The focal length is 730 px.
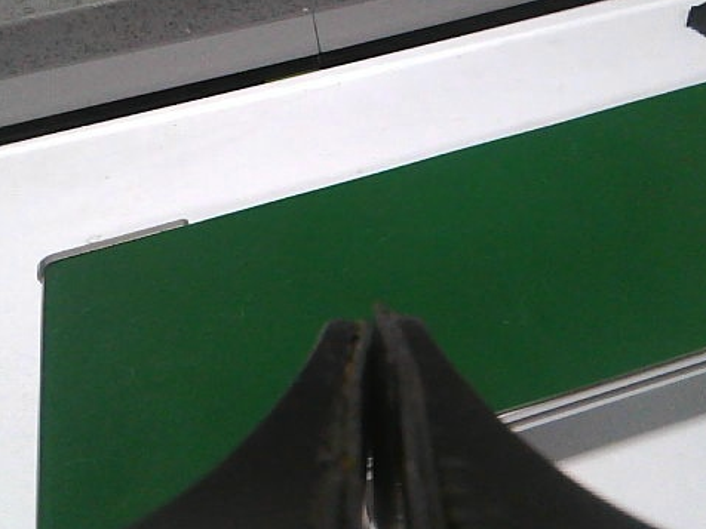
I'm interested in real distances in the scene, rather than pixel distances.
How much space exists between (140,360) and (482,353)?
0.513 ft

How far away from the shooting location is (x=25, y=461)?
394mm

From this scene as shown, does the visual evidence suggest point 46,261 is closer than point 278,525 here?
No

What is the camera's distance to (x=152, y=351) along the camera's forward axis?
34.6 cm

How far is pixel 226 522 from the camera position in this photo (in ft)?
0.21

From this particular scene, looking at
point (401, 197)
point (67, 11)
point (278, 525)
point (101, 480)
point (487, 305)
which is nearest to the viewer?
point (278, 525)

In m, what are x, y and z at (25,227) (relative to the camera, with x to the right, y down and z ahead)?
(-0.218, -0.025, 0.492)

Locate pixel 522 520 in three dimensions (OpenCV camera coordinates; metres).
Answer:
(0.014, 0.022, 0.064)

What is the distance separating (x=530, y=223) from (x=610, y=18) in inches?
11.05

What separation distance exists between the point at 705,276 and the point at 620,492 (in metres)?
0.11

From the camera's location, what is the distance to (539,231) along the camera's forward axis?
1.174 ft

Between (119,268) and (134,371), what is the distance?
6.1 centimetres

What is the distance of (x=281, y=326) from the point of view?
0.35 m

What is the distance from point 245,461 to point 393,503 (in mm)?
33

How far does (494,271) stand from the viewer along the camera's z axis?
1.142ft

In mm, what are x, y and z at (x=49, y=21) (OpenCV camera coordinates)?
(-200, -161, 475)

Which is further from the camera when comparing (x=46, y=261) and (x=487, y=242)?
(x=46, y=261)

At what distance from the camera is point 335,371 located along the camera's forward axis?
100 mm

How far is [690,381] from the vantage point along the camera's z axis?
34.2cm

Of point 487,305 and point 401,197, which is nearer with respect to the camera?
point 487,305

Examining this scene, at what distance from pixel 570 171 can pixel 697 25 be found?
0.801ft

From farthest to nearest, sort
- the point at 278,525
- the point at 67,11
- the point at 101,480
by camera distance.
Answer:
the point at 67,11, the point at 101,480, the point at 278,525

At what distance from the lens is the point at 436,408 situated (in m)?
0.09
